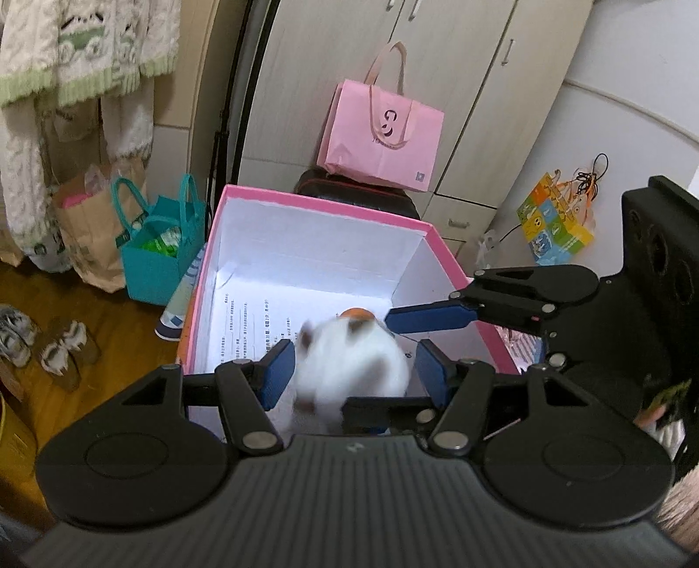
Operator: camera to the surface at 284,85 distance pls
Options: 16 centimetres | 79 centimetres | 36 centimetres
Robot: 79 centimetres
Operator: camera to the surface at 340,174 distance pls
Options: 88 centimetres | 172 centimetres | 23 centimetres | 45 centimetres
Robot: 88 centimetres
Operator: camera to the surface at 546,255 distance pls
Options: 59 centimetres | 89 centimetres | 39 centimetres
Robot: 89 centimetres
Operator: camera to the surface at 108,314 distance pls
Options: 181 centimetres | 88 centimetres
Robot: 88 centimetres
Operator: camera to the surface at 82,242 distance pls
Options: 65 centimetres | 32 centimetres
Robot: 65 centimetres
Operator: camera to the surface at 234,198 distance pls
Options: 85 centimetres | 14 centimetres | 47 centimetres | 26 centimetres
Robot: 26 centimetres
